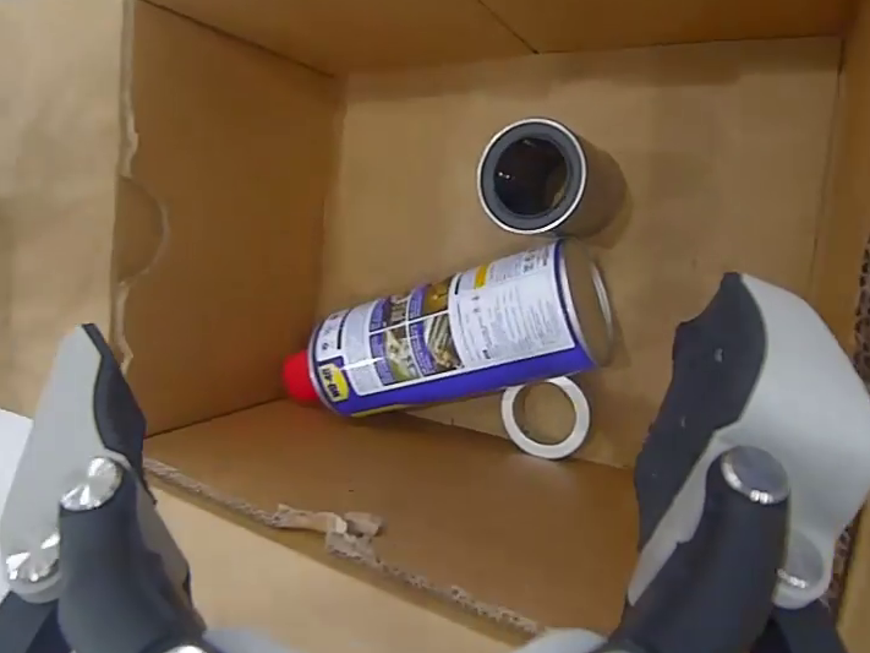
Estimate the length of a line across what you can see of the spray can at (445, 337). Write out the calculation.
Real size ≈ 6.1 cm
Endpoints: (431, 283), (461, 397)
Size in pixels = √((461 − 431)² + (397 − 283)²) = 118 px
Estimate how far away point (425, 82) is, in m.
0.366
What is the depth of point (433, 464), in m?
0.298
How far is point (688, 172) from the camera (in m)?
0.289
